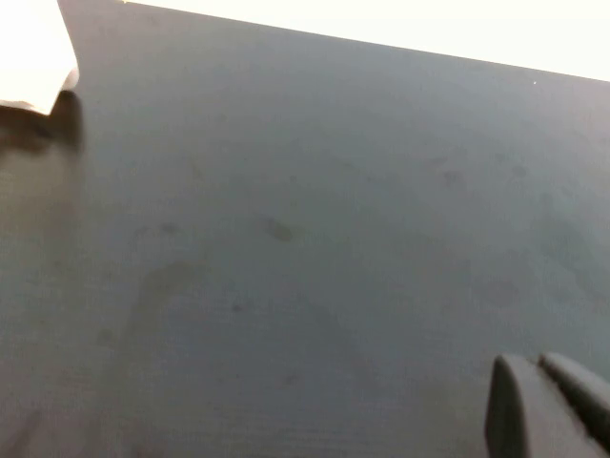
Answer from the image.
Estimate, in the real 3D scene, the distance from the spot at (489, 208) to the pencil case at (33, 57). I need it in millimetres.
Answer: ~307 mm
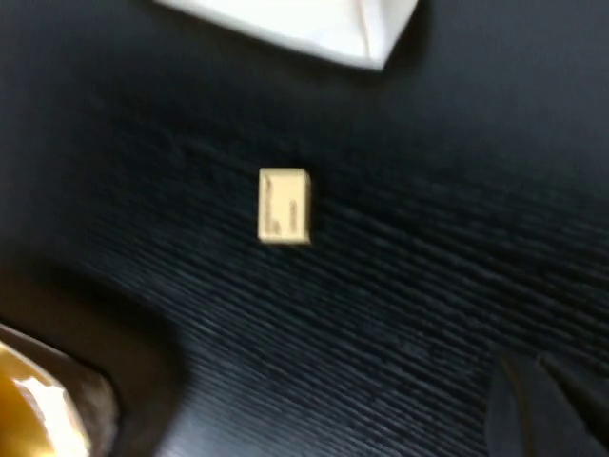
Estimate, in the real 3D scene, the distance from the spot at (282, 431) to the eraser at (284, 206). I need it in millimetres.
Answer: ~110 mm
